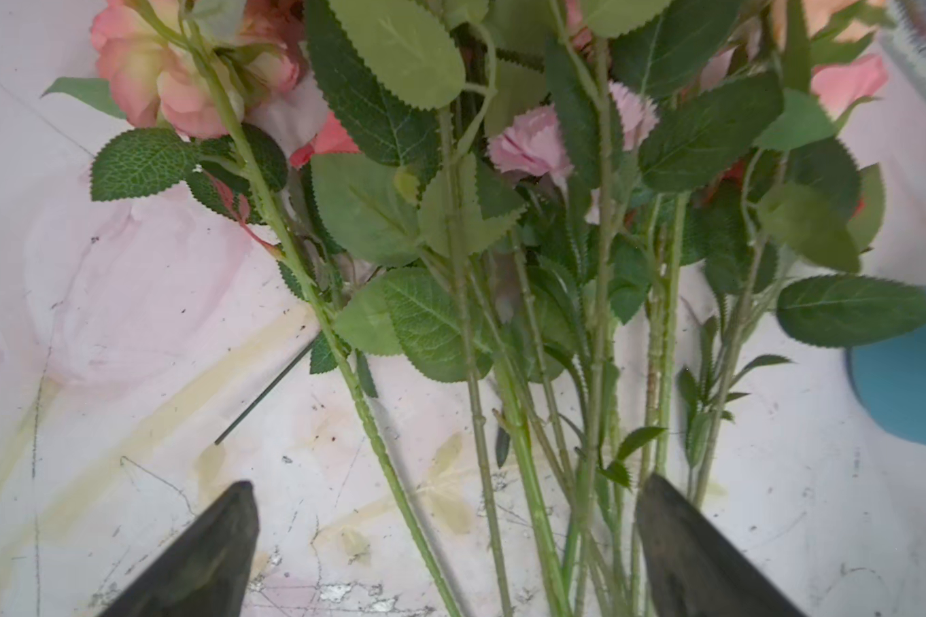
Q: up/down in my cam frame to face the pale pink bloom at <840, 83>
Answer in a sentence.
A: Camera frame says up.
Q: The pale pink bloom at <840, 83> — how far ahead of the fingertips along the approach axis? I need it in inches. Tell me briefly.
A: About 8.5 in.
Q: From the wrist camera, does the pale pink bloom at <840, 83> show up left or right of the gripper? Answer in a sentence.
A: I'd say right.
